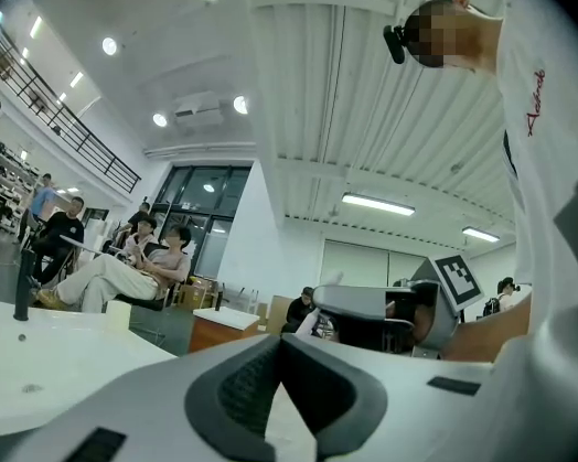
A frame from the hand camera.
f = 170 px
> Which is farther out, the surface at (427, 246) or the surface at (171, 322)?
the surface at (427, 246)
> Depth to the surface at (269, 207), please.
4.21 m
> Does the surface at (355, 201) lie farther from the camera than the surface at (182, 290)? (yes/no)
no
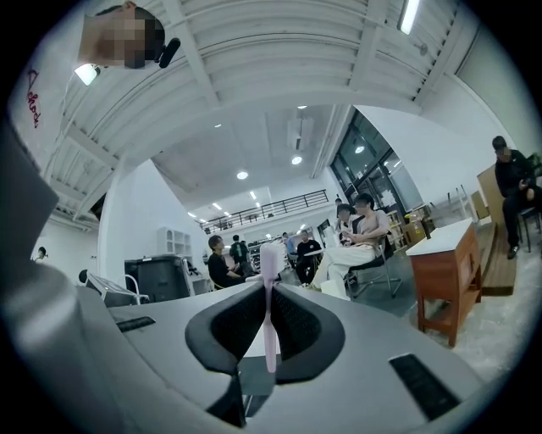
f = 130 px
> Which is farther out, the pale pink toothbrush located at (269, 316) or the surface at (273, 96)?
the surface at (273, 96)
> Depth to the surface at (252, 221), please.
6.53 m
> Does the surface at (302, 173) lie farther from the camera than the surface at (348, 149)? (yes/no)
yes
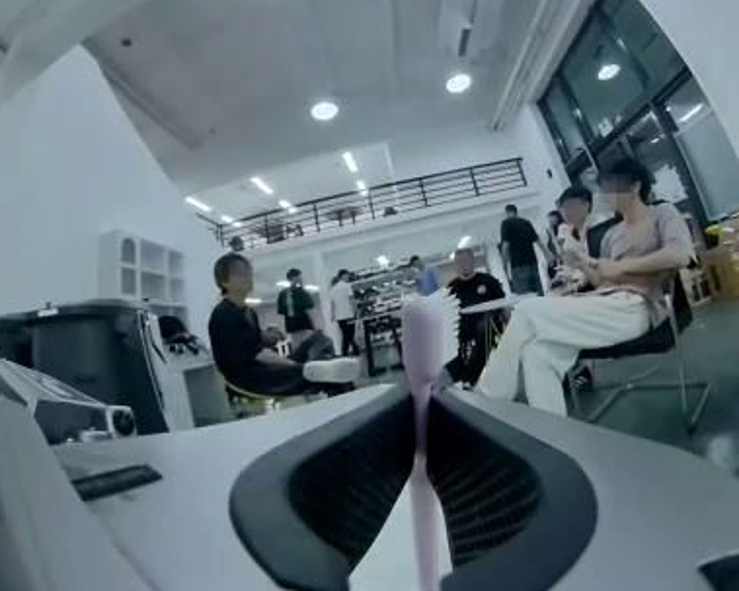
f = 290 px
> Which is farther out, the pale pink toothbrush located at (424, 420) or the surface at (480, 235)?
the surface at (480, 235)
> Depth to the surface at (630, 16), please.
1.78 m
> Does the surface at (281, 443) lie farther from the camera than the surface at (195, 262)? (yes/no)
no
